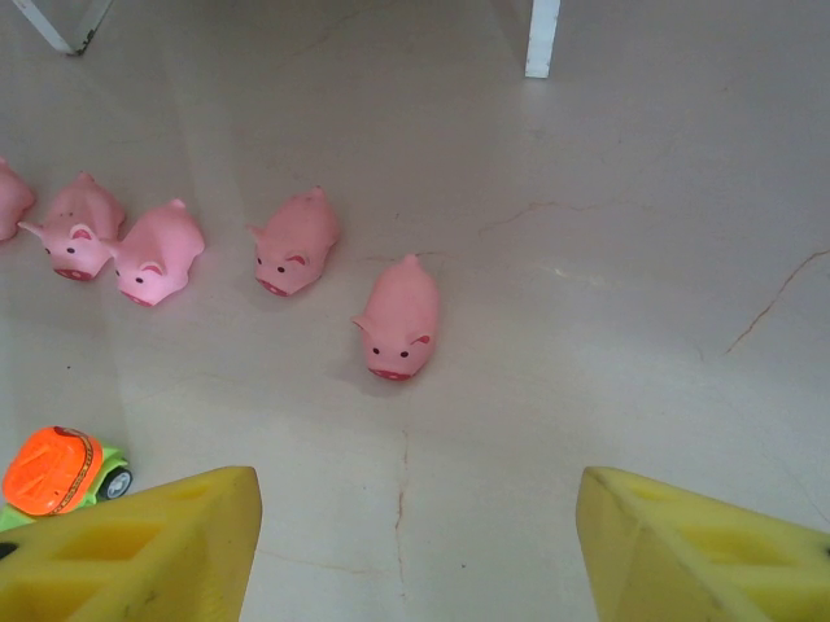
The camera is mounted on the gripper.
the orange drum at (53, 472) horizontal side vs hand: left
the white shelf leg at (540, 70) left or right of hand: right
up-down alignment to the white shelf leg at (540, 70), tool frame (cm): up by 6.6
tool tip to the pink pig at (398, 320) (cm): 10.8
